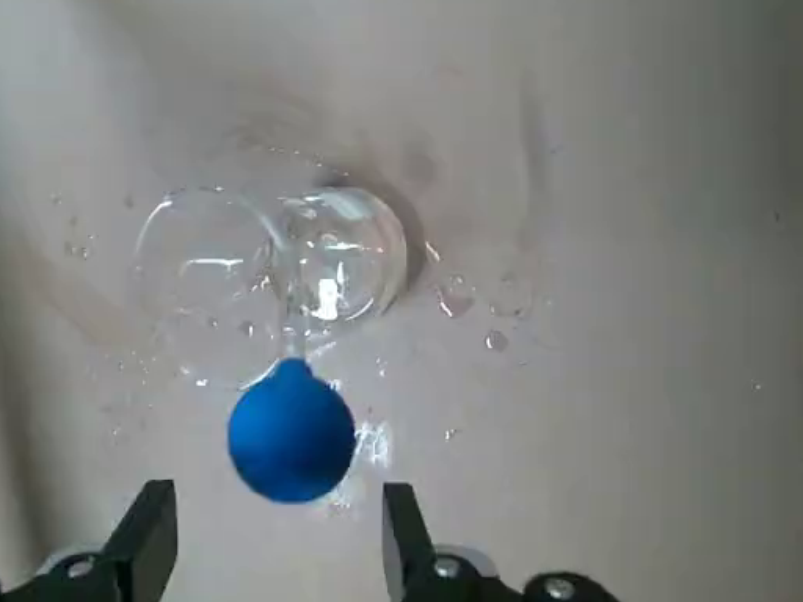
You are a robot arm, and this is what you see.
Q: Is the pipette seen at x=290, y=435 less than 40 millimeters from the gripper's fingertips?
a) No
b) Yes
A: b
